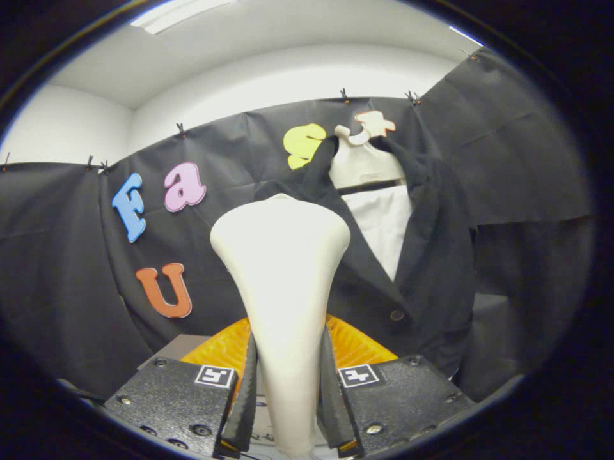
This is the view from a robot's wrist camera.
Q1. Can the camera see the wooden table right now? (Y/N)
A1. N

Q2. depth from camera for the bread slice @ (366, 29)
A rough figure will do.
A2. I'd need a view that shows the bread slice, and this one doesn't.

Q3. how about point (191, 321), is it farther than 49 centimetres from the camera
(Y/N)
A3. Y

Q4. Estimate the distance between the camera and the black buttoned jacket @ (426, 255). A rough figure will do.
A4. about 29 centimetres

